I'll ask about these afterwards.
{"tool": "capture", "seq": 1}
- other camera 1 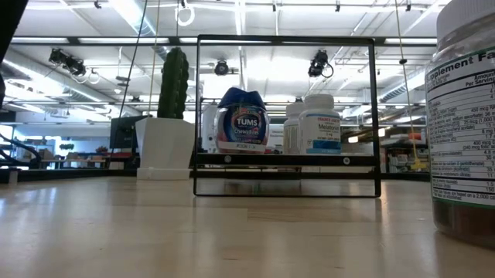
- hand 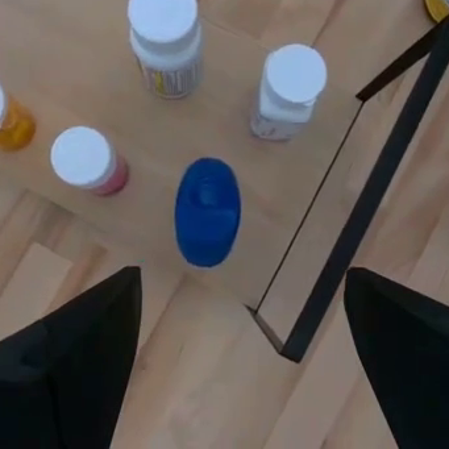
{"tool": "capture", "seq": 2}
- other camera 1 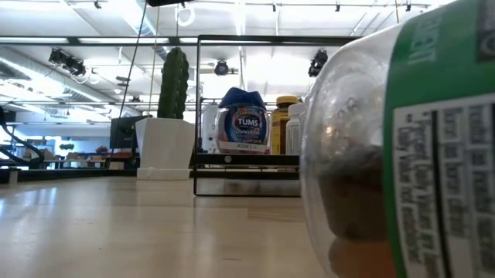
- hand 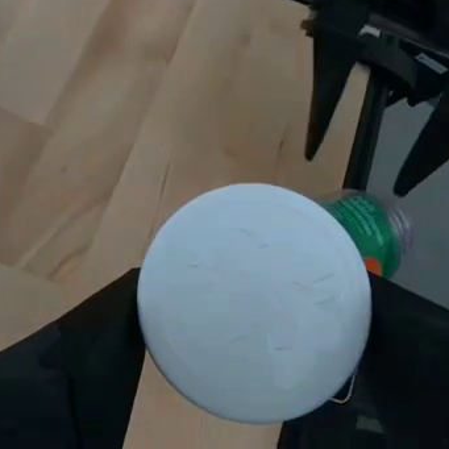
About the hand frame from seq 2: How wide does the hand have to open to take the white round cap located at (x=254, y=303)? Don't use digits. Five centimetres
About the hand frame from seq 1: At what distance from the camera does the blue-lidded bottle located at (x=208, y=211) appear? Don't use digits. Twenty-six centimetres
